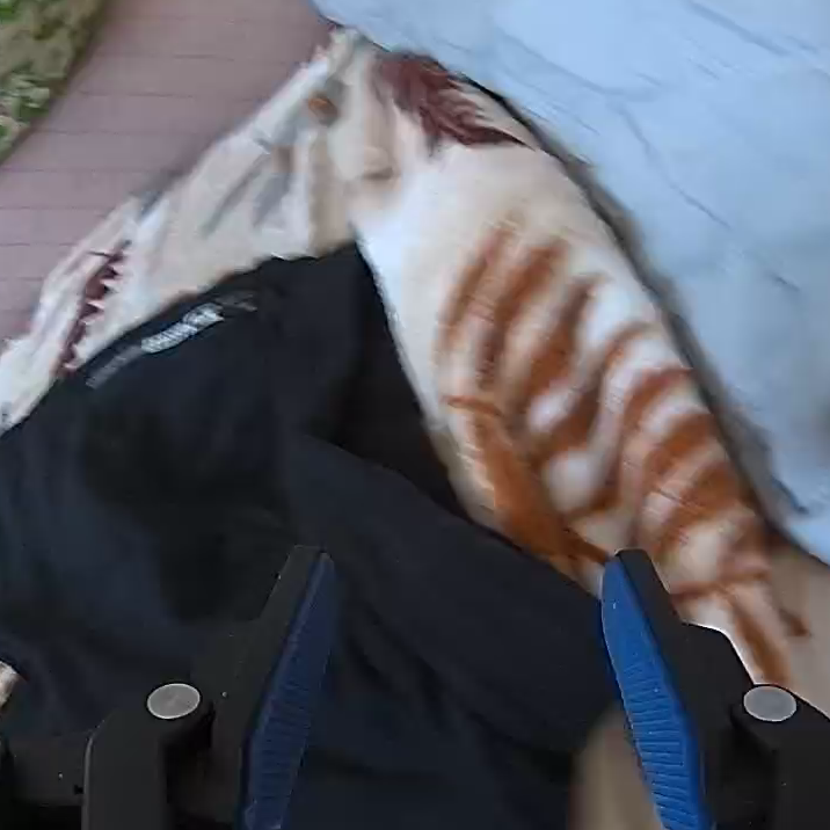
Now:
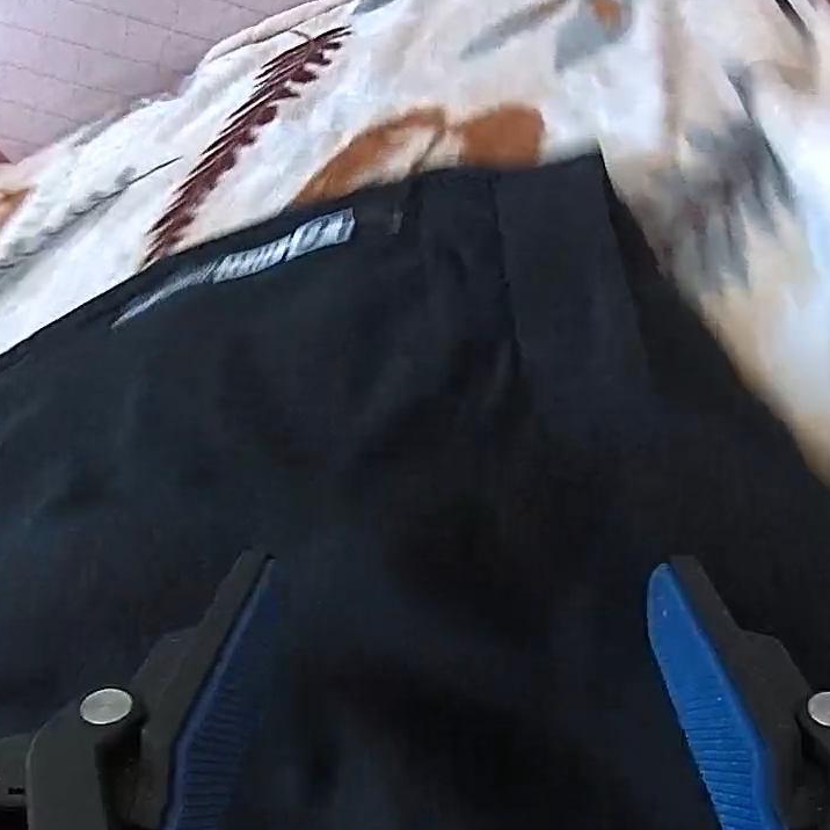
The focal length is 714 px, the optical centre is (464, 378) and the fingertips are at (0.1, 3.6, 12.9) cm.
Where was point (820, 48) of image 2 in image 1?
[398, 143]
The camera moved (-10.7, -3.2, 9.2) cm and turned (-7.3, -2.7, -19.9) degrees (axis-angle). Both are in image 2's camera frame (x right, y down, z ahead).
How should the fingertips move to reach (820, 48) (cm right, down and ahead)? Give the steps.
Match in image 1: (398, 143)
Lens distortion: too large to triangulate
Estimated depth ≈ 23.3 cm
Right of the camera ≈ 13.9 cm
Down from the camera ≈ -12.9 cm
From the fingertips = (right, down, depth) - fingertips = (13.9, -12.9, 23.3) - (0.1, 3.6, 12.9) = (13.8, -16.5, 10.4) cm
Between the fingers? no
